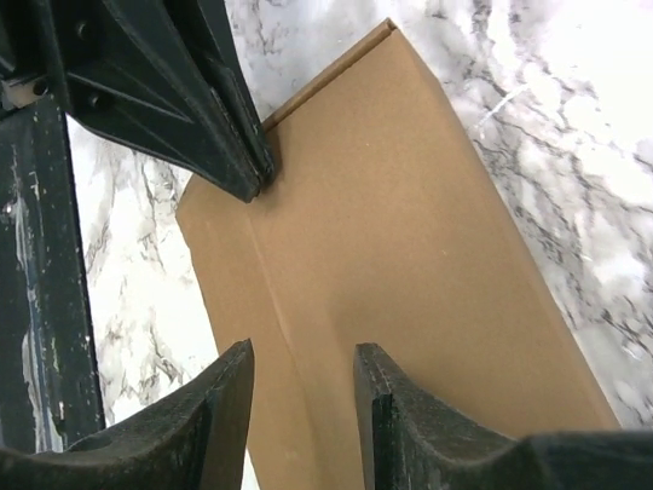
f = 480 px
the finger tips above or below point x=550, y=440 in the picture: above
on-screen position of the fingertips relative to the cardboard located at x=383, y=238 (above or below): below
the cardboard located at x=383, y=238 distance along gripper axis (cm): 4.6
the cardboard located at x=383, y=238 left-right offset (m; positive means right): 0.029
